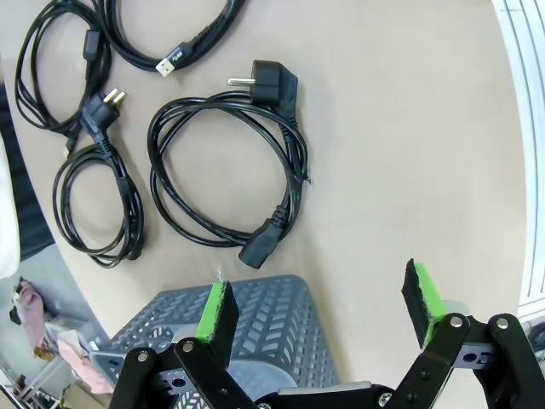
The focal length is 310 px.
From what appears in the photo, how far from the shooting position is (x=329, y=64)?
23.1 centimetres

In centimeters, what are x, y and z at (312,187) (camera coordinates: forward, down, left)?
(27.3, -1.9, -3.5)

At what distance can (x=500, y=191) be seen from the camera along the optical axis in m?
0.232

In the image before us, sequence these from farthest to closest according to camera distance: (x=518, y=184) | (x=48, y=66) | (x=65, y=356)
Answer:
(x=65, y=356) > (x=48, y=66) > (x=518, y=184)

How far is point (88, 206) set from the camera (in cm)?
34.6

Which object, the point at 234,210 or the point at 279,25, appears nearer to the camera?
the point at 279,25

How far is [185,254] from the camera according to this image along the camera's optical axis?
0.333m

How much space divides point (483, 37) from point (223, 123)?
0.247 metres

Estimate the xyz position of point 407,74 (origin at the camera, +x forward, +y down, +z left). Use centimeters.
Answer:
(22.0, -11.0, -10.9)

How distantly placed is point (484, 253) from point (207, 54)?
12.80 inches

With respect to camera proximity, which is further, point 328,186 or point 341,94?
point 328,186

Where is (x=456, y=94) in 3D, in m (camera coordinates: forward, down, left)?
(0.214, -0.096, -0.152)

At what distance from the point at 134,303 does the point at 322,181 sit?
1.014 ft

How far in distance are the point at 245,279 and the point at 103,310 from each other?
0.268m

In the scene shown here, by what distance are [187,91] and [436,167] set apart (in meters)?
0.233

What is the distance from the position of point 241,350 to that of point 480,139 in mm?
261

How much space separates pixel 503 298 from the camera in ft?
0.872

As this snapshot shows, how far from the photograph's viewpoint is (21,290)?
207.6 centimetres

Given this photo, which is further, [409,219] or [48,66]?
[48,66]

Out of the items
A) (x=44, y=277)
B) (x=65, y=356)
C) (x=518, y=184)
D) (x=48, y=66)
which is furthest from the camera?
(x=44, y=277)

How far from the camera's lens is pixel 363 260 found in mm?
287

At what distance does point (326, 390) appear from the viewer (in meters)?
0.076

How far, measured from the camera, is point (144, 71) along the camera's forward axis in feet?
0.875
